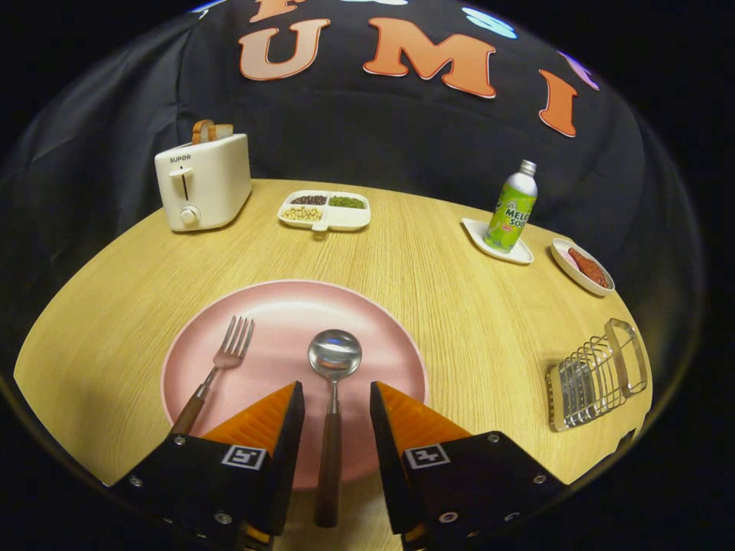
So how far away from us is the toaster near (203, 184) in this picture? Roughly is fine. 11 in.
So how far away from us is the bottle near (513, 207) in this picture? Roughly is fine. 14 in.
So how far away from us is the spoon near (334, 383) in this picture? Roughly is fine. 7 in.
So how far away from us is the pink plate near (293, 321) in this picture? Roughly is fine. 9 in.
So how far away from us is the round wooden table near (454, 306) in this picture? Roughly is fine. 11 in.
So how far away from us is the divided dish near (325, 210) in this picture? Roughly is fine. 16 in.
